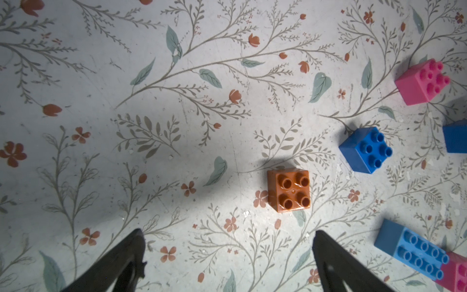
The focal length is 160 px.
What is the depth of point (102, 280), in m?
0.063
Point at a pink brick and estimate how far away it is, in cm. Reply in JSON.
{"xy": [422, 82], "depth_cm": 16.8}
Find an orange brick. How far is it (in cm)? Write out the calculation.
Pixel: (287, 181)
Edges: (268, 192), (309, 188)
Span in the image = sqrt((309 - 268)**2 + (192 - 188)**2) = 41 px
Real span ~ 3.6 cm
Depth = focal length * real span / span in the image = 160 * 3.6 / 41 = 14.0 cm
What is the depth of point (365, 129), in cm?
16.5
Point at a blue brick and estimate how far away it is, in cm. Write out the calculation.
Pixel: (398, 240)
Edges: (404, 263), (420, 236)
Span in the image = sqrt((420 - 404)**2 + (263 - 236)**2) = 31 px
Real span ~ 3.2 cm
Depth = focal length * real span / span in the image = 160 * 3.2 / 31 = 16.5 cm
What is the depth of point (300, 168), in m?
0.164
